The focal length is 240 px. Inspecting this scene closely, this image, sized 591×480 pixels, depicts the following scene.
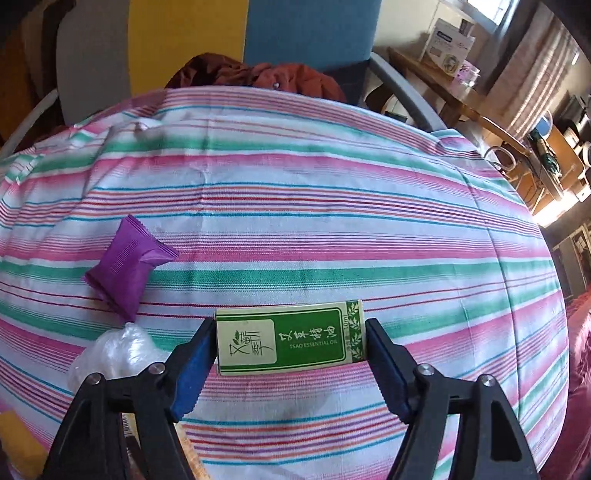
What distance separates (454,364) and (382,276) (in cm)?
10.4

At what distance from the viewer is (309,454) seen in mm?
105

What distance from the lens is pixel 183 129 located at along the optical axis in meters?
0.199

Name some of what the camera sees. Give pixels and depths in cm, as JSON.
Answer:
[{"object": "green essential-oil box", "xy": [290, 340], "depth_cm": 9.9}]

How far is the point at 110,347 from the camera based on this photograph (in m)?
0.089

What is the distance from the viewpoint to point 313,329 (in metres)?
0.102

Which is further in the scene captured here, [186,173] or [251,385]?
[186,173]

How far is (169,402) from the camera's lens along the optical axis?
5.6 centimetres

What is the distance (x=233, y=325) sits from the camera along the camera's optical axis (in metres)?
0.099

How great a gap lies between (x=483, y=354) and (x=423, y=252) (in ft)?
0.398

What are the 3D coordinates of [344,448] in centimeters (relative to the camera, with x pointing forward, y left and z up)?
(10.9, -3.4, -13.7)

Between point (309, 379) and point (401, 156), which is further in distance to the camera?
point (401, 156)

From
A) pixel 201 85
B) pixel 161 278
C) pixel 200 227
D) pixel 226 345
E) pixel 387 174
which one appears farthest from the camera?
pixel 201 85

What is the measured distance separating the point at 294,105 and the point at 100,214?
237 mm

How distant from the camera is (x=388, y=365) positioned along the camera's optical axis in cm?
7.9

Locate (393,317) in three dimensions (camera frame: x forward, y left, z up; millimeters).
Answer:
(162, -75, -58)

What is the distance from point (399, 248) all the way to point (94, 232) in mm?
270

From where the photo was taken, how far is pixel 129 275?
122 mm
